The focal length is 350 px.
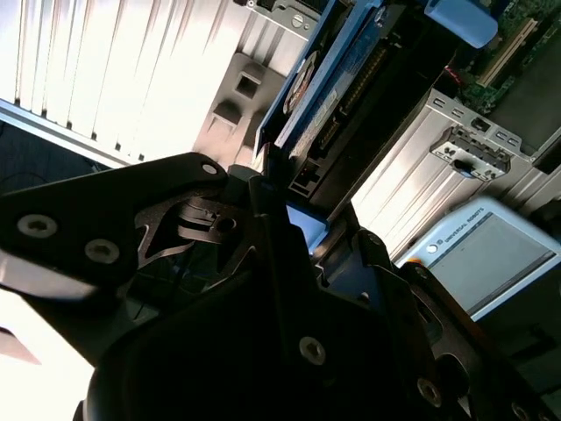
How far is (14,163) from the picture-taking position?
1540 millimetres

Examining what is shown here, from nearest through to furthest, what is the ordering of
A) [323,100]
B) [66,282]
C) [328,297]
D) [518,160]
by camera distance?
[66,282], [328,297], [323,100], [518,160]

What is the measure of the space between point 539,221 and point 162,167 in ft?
2.235

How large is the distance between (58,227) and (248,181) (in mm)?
60

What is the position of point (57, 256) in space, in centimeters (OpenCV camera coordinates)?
(-4.1, 0.9, 6.3)

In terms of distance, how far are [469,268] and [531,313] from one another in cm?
159.1

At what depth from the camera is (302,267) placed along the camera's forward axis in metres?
0.087

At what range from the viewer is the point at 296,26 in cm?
30.1

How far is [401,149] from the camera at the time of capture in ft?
1.763

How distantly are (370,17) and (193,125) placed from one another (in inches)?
17.75

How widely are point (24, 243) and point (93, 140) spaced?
1.880 ft

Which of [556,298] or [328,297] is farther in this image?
[556,298]

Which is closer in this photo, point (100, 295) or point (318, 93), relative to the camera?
point (100, 295)

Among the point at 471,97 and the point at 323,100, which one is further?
the point at 471,97

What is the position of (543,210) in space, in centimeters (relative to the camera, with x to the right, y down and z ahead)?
(44.5, 0.3, 57.8)

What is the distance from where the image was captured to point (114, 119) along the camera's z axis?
1.771 ft

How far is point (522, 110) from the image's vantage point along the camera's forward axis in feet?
1.400

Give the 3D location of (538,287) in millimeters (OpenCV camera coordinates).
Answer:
(1284, 389, 1693)

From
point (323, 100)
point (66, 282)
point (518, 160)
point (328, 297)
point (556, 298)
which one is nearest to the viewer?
point (66, 282)

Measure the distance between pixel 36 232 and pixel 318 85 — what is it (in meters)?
0.115

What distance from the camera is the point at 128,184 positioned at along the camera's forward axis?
87mm

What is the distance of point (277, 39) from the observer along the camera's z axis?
464 millimetres

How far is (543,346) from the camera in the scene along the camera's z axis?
6.260 feet
